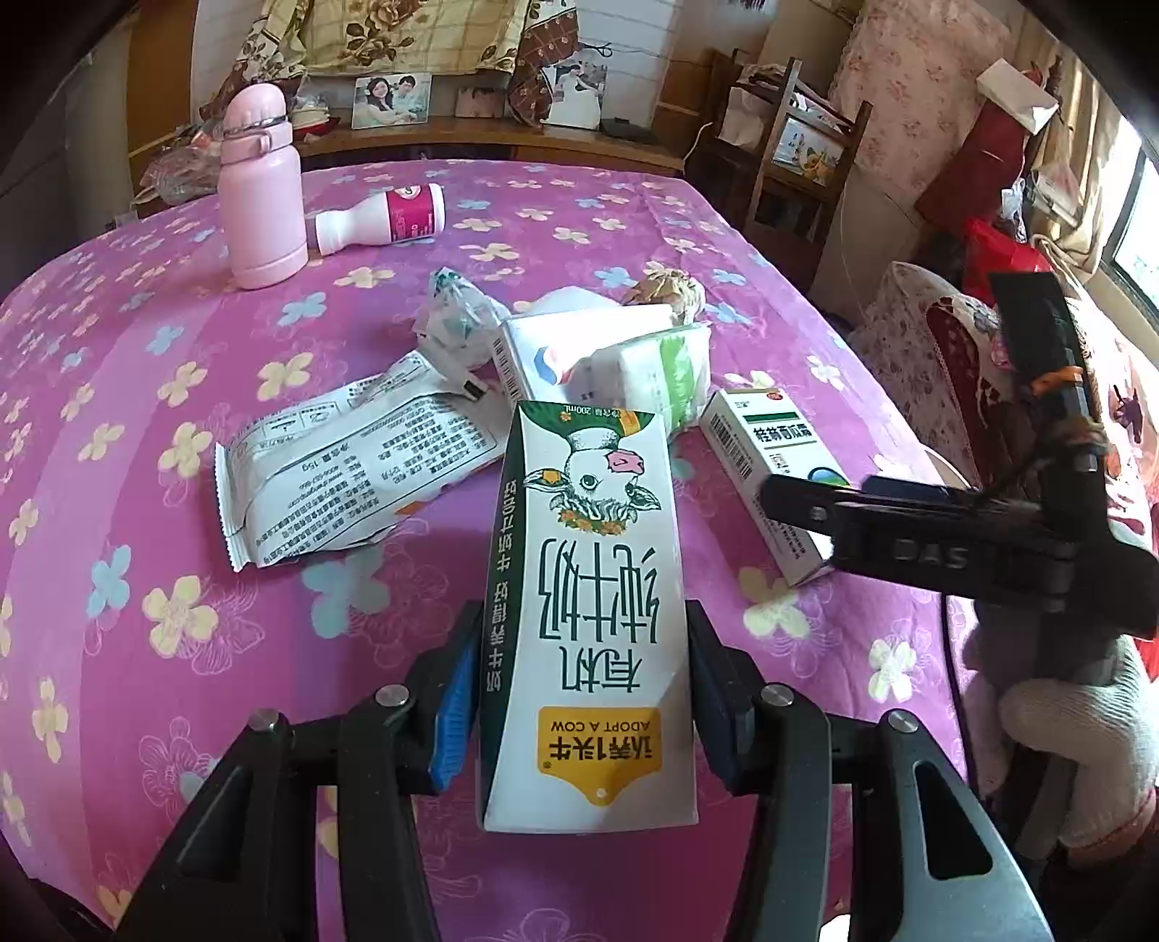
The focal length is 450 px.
| the milk carton aperture needed | 48mm |
| distance camera to the milk carton | 101mm |
| farther item, the small bottle vs the wrapper | the small bottle |
